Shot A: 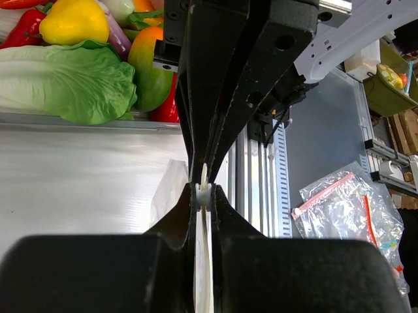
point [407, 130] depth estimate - 256.7 centimeters
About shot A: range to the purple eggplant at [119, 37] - 38.4 centimeters
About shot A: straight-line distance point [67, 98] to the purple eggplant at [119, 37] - 15.2 centimeters
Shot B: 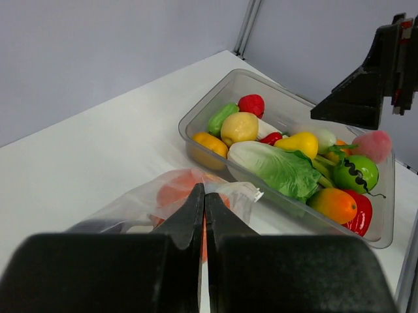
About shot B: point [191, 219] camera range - 9.4 centimeters
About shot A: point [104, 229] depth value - 35.8 centimeters
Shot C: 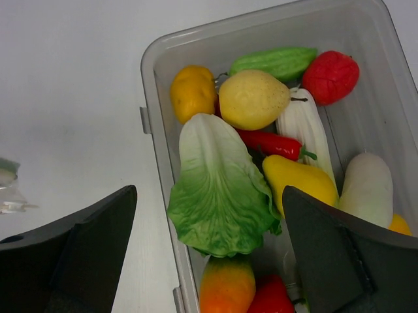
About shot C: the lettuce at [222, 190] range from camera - 27.8 centimeters
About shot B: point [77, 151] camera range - 49.4 centimeters
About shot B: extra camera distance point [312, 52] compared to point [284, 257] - 72.4 centimeters
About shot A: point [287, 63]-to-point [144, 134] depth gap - 31.9 centimeters
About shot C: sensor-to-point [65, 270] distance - 7.8 centimeters
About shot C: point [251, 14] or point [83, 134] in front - point [251, 14]
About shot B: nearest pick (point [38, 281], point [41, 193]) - point [38, 281]
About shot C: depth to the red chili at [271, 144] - 32.2 centimeters
